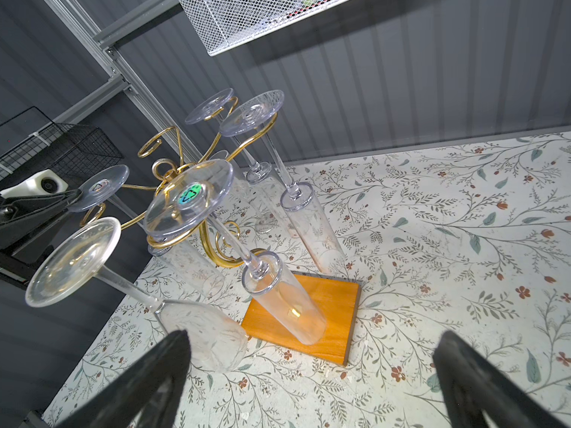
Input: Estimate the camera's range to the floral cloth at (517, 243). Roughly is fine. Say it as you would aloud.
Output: Forty centimetres
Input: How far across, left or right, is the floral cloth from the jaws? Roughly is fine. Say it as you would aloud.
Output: Thirty-three centimetres to the right
